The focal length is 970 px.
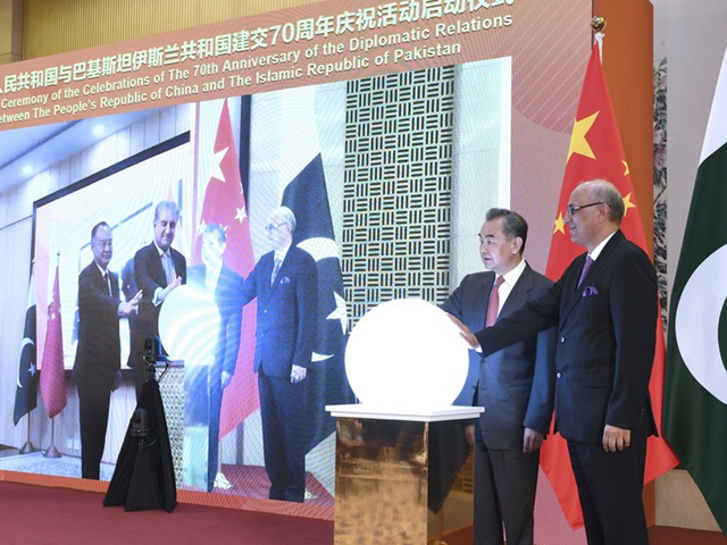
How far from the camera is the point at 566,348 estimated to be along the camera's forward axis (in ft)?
10.6

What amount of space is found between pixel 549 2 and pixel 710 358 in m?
2.26

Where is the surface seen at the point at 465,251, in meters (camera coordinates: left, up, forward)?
(-0.55, 0.11, 5.20)

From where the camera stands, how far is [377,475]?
9.32ft

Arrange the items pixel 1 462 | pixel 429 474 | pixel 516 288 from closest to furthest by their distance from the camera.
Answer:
pixel 429 474
pixel 516 288
pixel 1 462

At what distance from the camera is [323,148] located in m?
5.71

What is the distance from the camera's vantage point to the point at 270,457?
5.73 metres

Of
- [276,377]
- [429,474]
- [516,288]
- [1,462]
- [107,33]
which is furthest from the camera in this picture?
[107,33]

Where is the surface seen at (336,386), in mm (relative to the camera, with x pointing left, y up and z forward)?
(152, -651, 5513)

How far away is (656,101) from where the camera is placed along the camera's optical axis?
18.3 feet

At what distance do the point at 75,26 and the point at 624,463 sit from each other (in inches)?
300

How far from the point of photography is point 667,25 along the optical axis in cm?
558

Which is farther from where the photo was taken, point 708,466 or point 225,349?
point 225,349

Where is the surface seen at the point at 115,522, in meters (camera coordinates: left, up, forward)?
(1.34, -1.35, 5.26)

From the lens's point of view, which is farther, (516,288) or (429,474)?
(516,288)

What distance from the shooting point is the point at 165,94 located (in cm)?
645

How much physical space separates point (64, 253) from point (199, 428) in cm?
172

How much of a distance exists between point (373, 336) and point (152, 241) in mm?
3797

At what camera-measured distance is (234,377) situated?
588 centimetres

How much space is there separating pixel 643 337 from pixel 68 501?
13.7 ft

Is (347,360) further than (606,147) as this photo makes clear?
No

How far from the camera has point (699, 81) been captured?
548 cm

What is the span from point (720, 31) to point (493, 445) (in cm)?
314
